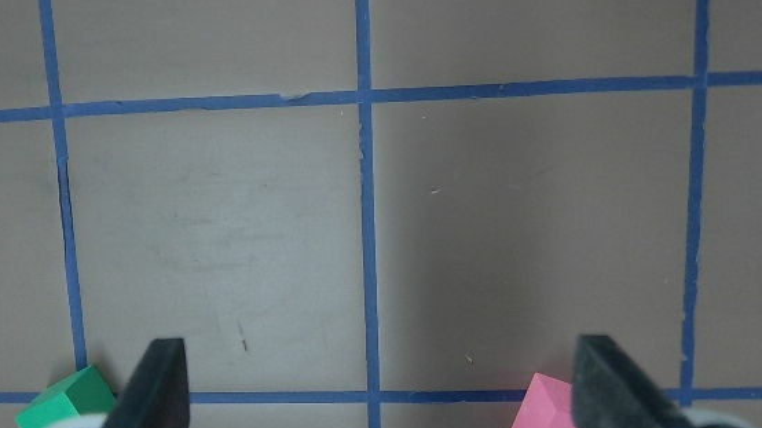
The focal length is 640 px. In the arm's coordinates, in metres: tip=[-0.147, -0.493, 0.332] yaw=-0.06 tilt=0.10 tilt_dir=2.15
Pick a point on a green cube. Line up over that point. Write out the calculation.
Green cube: at (81, 394)
Spot straight below the gripper: (384, 189)
Offset right in the image ≈ -0.236 m
Offset up in the image ≈ -0.156 m
Image right, in the arm's axes = (cos(yaw), sin(yaw)) = (cos(-0.06), sin(-0.06)) = (0.998, -0.060)
Image up, in the arm's axes = (-sin(yaw), cos(yaw)) = (0.060, 0.998)
Move = offset right · image right + offset up · image up = -0.236 · (0.998, -0.060) + (-0.156) · (0.060, 0.998) = (-0.245, -0.142) m
Goal = tip + move = (-0.147, -0.493) + (-0.245, -0.142) = (-0.392, -0.635) m
Length of the move = √((-0.245)² + (-0.142)²) = 0.283 m
Already lined up (within 0.02 m)? 0.283 ≥ 0.02, so no
